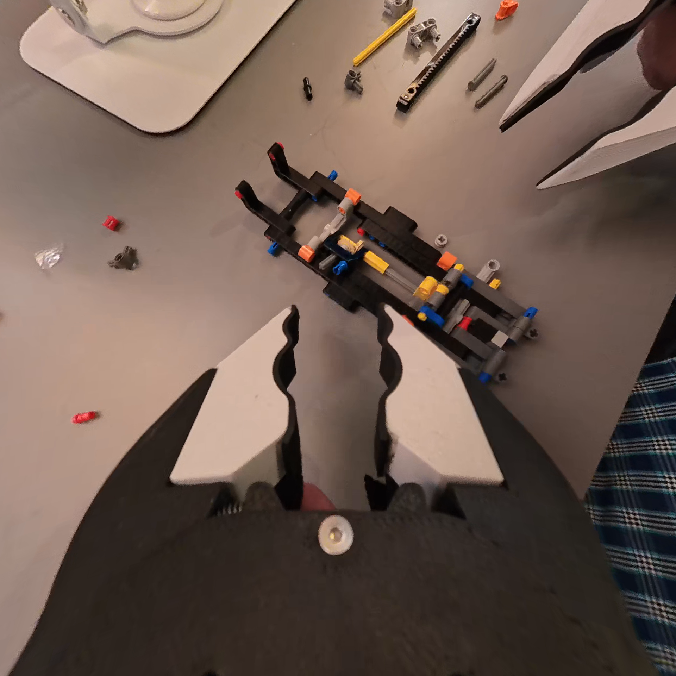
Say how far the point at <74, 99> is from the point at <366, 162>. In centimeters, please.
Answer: Around 23.4 cm
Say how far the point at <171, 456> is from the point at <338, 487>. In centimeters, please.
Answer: Around 12.1 cm
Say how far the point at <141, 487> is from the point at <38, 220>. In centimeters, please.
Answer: Around 25.0 cm
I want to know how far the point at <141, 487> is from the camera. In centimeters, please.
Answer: Around 6.0 cm
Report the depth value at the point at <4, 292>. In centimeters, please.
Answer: Around 19.1 cm
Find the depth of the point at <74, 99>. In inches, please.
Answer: Around 8.7 in
